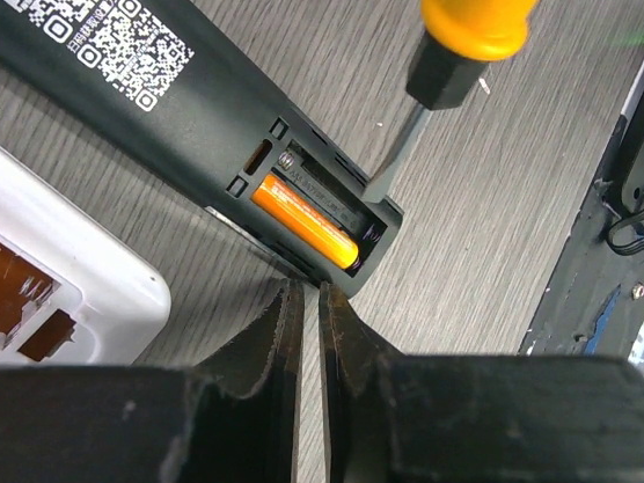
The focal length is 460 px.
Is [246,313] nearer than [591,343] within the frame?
Yes

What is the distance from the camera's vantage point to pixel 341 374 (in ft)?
0.24

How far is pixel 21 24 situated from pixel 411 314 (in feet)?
0.51

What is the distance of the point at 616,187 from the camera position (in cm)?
23.6

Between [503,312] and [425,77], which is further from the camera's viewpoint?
[503,312]

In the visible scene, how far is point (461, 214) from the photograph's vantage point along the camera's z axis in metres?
0.19

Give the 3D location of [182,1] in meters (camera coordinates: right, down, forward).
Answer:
(-0.034, -0.058, 0.108)

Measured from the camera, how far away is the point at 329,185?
144 mm

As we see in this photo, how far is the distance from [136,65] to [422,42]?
0.06 metres

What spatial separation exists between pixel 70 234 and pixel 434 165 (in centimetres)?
12.8

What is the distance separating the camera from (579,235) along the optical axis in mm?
237

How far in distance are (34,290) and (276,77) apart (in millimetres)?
86

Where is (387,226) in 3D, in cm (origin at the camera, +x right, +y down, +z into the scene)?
(2.2, -0.5, 15.5)

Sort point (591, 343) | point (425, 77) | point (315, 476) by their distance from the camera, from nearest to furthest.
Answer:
point (425, 77), point (315, 476), point (591, 343)

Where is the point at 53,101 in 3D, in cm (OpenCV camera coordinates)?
(-5.9, -3.1, 9.8)

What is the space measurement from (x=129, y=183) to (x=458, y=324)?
0.15 meters

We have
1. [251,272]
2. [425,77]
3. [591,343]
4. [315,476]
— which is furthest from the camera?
[591,343]

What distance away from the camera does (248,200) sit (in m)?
0.13

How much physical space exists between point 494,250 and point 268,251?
0.368ft

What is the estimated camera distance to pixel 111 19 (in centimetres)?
9.8

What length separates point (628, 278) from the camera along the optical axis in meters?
0.27

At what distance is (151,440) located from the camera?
0.101ft
